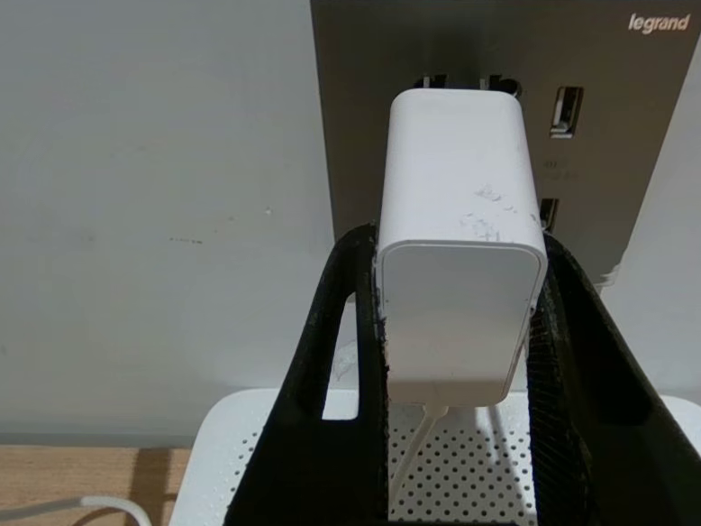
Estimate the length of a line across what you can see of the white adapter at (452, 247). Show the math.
Actual size ~ 2.9 cm
Endpoints: (377, 247), (544, 247)
Size in pixels = 544 - 377 = 167 px
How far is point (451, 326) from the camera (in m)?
0.12
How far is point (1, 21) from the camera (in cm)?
13.7
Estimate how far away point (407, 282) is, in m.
0.11
